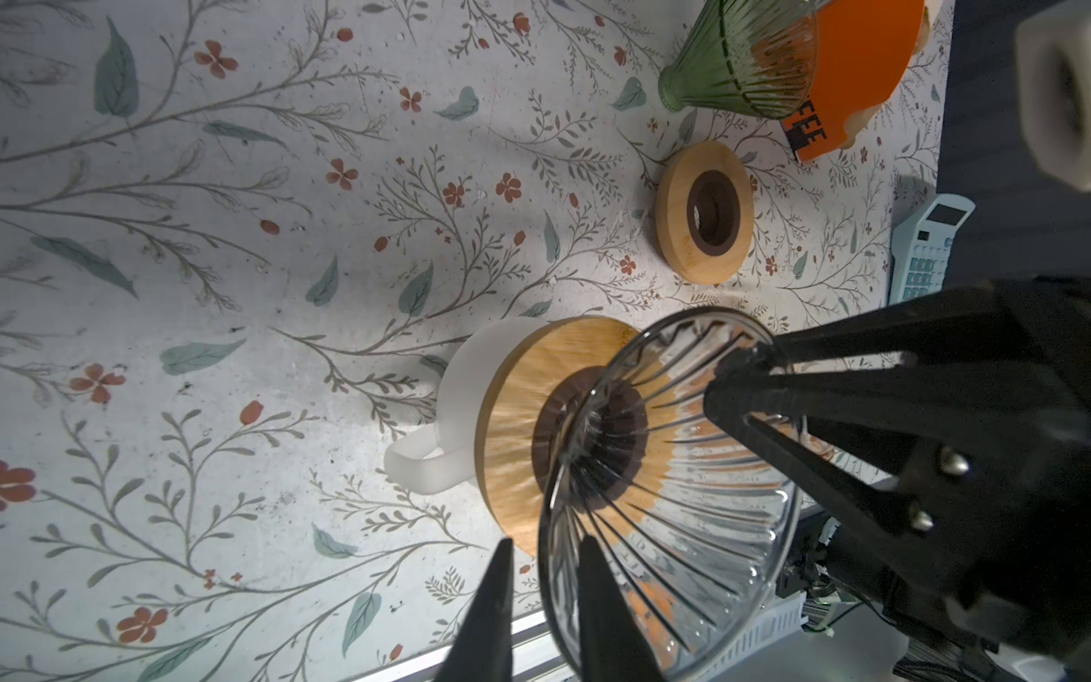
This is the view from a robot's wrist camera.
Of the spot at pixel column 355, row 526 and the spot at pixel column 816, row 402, the spot at pixel column 355, row 526 is lower.
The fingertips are 15 cm off the table.
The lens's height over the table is 23 cm.
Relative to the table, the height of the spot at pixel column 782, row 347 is 15 cm.
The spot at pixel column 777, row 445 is 15 cm above the table.
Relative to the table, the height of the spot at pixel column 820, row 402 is 17 cm.
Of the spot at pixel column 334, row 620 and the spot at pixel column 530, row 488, the spot at pixel column 334, row 620 is lower.
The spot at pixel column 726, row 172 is 3 cm above the table.
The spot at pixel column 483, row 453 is 10 cm above the table.
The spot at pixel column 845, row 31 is 7 cm above the table.
